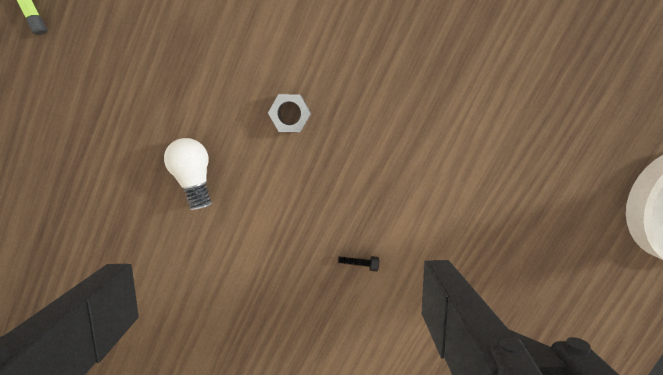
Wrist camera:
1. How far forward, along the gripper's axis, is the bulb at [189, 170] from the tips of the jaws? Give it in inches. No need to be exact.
5in or so.
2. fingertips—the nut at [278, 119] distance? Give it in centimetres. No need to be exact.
That's about 15cm.
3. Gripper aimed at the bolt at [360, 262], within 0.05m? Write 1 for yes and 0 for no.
0
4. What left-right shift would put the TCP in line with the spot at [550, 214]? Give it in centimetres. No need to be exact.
Approximately 19cm to the right.
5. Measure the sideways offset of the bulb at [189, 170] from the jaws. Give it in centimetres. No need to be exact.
Best guess: 8cm to the left.
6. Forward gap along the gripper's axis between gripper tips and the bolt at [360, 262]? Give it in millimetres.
Still 144mm.
